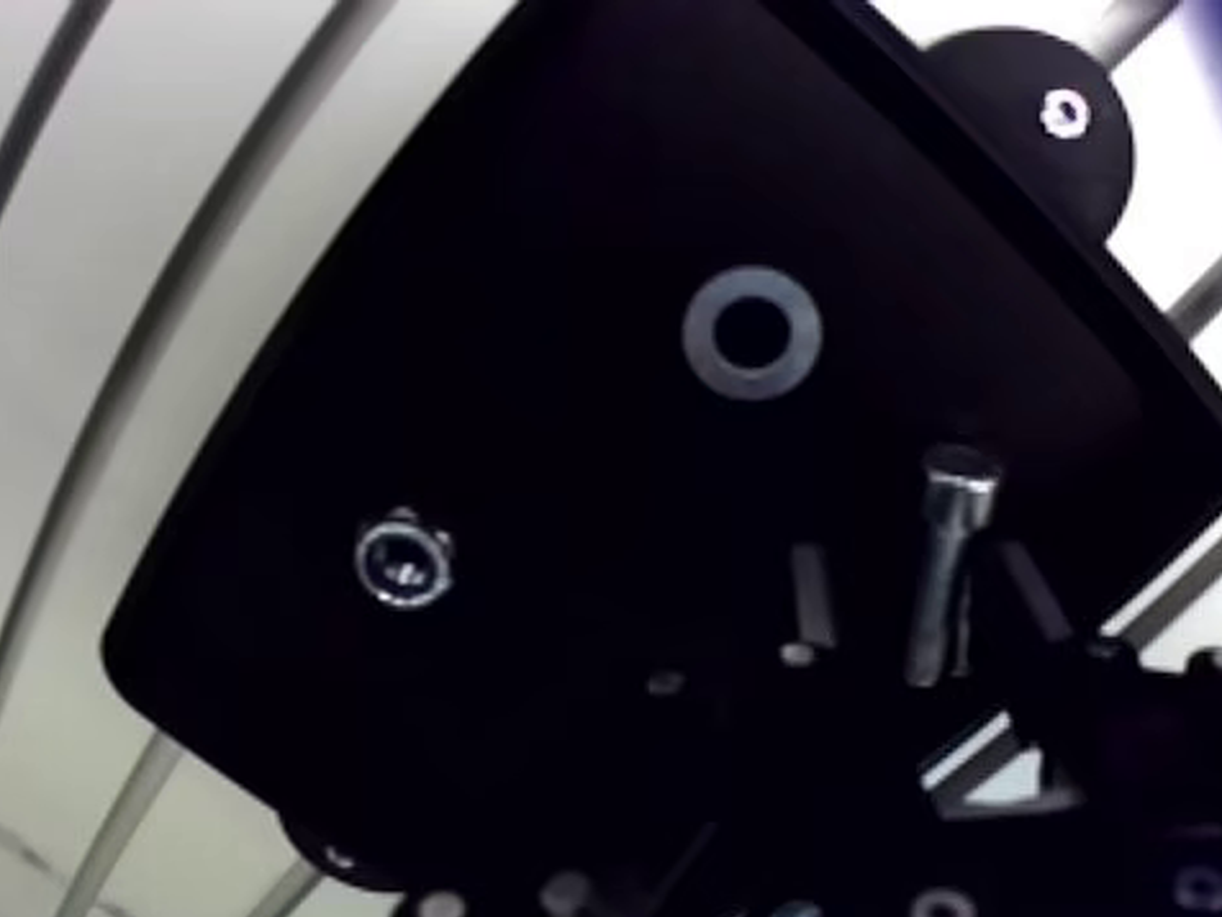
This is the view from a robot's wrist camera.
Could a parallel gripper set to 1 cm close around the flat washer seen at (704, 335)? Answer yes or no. no
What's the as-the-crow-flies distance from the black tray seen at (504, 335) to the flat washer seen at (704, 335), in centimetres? roughly 3.4 cm
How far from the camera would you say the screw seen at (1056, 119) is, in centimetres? roughly 14.7 cm
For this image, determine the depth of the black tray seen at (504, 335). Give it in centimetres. roughly 16.4 cm
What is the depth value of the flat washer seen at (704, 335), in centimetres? roughly 16.5 cm
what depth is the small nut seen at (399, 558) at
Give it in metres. roughly 0.177 m
